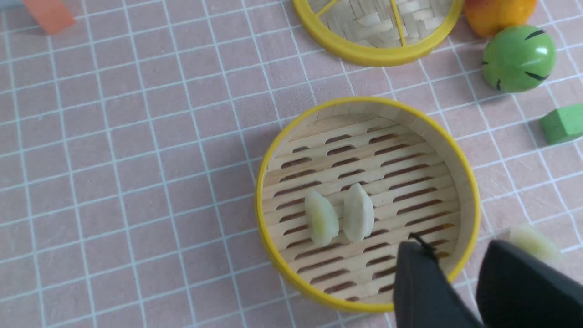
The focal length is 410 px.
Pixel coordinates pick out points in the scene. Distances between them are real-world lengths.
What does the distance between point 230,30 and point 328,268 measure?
313 mm

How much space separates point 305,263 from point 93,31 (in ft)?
1.232

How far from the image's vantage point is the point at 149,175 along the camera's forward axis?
0.449 metres

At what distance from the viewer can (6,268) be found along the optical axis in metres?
0.412

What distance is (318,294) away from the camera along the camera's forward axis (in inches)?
14.24

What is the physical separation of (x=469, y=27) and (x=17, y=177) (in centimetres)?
55.3

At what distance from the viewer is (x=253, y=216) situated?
17.52 inches

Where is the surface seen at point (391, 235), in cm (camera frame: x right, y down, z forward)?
(9.5, 6.5, 40.5)

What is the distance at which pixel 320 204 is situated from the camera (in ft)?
1.315

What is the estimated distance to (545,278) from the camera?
0.096m

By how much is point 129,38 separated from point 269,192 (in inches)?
10.34

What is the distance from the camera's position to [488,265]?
0.371 ft

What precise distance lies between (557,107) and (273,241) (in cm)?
38.1

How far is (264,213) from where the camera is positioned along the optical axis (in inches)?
16.15

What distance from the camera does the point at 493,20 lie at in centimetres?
46.8

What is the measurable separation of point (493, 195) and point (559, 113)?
11.9cm

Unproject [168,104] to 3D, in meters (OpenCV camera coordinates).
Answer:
(-0.145, -0.075, 0.476)

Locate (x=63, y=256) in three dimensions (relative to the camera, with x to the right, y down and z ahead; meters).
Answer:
(-0.235, 0.089, 0.420)
